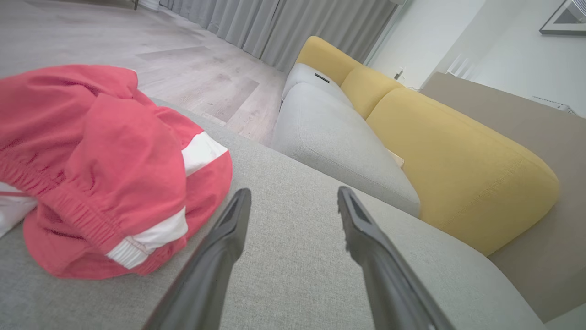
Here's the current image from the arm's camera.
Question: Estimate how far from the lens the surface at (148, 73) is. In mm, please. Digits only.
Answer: 1317

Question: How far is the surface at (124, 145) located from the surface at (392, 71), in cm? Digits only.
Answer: 281.0

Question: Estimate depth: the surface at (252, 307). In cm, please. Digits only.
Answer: 20.7

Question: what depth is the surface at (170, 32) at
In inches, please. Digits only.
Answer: 88.7

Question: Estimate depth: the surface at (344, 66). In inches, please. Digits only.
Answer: 106.6

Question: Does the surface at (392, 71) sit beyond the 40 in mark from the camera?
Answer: Yes

